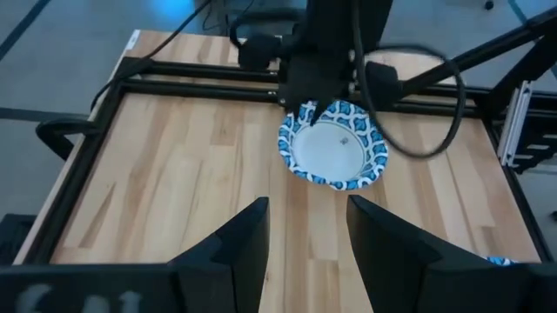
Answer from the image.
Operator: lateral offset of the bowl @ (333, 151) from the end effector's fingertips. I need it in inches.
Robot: Right: 3.3 in.
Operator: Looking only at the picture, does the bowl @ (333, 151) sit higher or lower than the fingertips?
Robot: Higher.
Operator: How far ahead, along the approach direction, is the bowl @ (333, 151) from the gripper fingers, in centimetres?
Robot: 38.8 cm.
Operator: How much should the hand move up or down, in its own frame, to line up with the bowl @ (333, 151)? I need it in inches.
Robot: Down: 4.1 in.
